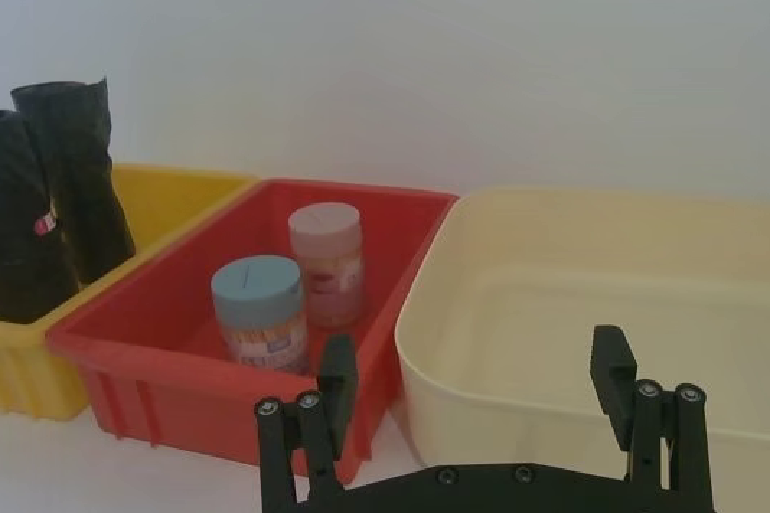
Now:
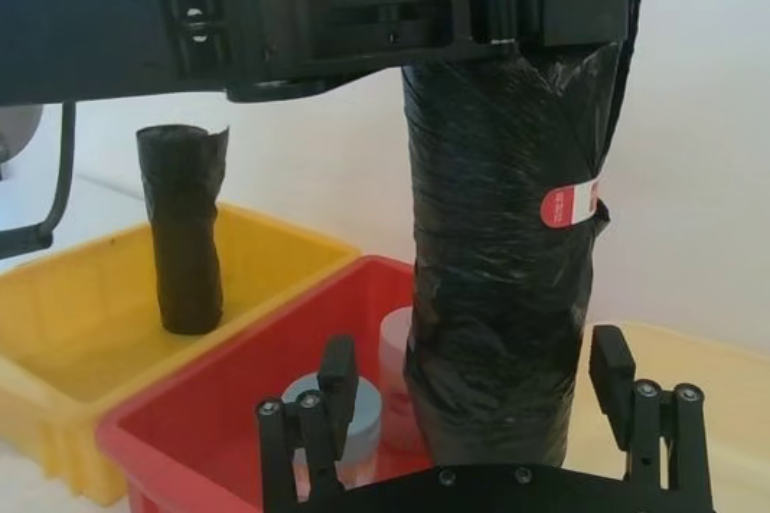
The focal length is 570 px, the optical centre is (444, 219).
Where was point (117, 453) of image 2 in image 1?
[71, 352]
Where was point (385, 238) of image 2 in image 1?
[278, 163]
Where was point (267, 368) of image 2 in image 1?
[191, 281]
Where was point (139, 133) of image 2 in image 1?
[13, 92]
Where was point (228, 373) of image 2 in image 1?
[156, 287]
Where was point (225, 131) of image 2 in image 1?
[103, 81]
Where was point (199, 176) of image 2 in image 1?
[86, 126]
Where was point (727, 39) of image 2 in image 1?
out of view
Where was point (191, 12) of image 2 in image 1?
moved
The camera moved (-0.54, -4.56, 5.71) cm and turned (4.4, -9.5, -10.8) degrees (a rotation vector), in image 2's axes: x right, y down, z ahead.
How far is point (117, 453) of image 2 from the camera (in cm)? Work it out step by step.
Same point in image 1: (71, 352)
Lens distortion: small
Without the rotation = (71, 352) rotated by (-4.4, 9.5, 10.8) degrees = (169, 326)
Parallax in y = 326 − 453 = -127 px
Pixels from centre = 326 − 219 = 107 px
Depth = (focal length × move down − pixels from centre × move ahead) / parallax = (570 × (-4.56) − 107 × 5.71) / (-127) = (-2599.2 − 610.97) / (-127) = -3210.17 / (-127) = 25.3 cm
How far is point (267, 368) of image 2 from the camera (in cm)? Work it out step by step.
Same point in image 1: (191, 281)
Lens distortion: small
Without the rotation = (191, 281) rotated by (-4.4, 9.5, 10.8) degrees = (285, 283)
Parallax in y = 283 − 368 = -85 px
Pixels from centre = 283 − 219 = 64 px
Depth = (focal length × move down − pixels from centre × move ahead) / parallax = (570 × (-4.56) − 64 × 5.71) / (-85) = (-2599.2 − 365.44) / (-85) = -2964.64 / (-85) = 34.9 cm
